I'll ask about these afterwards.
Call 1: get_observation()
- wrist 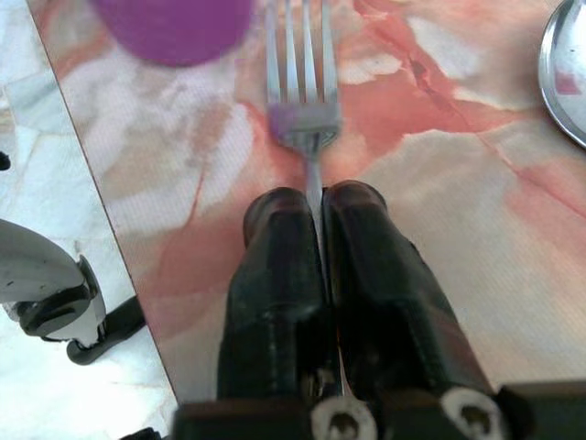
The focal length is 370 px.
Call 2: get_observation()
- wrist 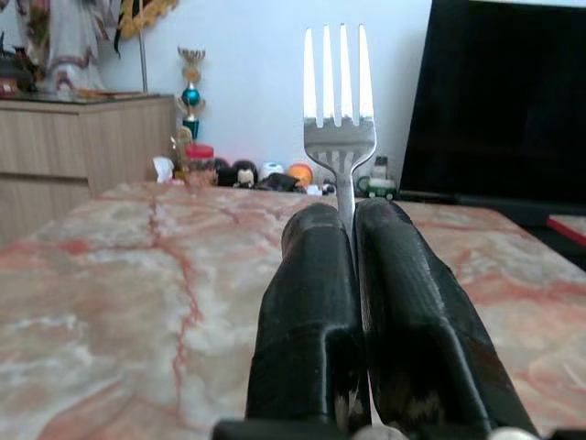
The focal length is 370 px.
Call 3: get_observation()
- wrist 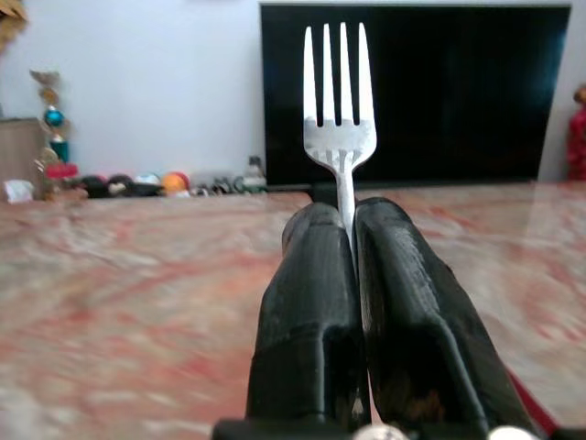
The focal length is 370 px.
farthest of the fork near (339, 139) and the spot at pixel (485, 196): The spot at pixel (485, 196)
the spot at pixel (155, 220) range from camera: 765 millimetres
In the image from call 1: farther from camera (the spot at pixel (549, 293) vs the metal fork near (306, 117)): The metal fork near (306, 117)
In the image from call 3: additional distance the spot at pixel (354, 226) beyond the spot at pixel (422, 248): 22 millimetres
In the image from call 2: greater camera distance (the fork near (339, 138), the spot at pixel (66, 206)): The spot at pixel (66, 206)
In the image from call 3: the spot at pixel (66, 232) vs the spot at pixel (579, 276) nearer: The spot at pixel (579, 276)
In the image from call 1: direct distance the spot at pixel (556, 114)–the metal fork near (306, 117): 78 millimetres
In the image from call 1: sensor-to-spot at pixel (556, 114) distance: 114 millimetres
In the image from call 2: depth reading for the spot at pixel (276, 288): 73 millimetres
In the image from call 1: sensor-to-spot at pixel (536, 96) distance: 122 millimetres
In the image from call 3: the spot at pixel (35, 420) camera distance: 286 millimetres
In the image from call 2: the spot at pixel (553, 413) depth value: 314 millimetres
